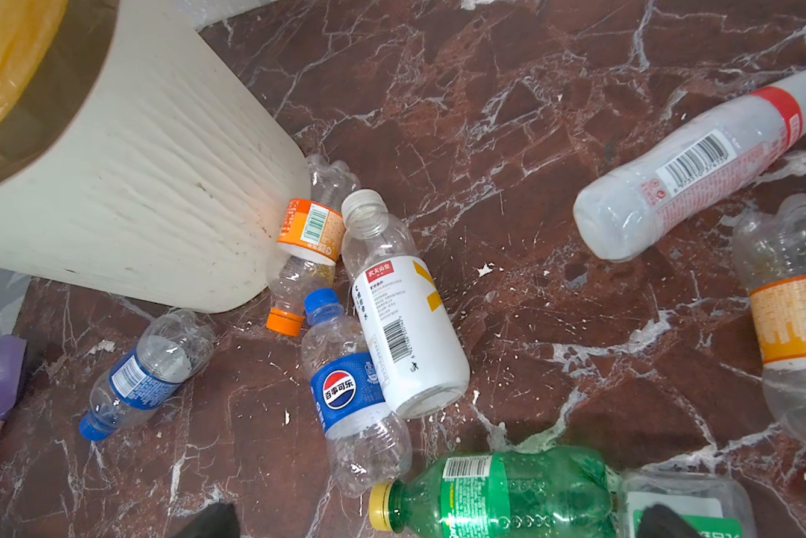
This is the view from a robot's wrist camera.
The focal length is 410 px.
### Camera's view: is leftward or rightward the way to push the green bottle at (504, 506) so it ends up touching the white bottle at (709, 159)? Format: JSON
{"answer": "rightward"}

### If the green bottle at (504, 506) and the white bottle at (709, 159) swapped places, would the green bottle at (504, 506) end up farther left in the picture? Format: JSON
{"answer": "no"}

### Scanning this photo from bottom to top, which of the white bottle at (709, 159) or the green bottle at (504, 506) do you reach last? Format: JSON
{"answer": "the white bottle"}

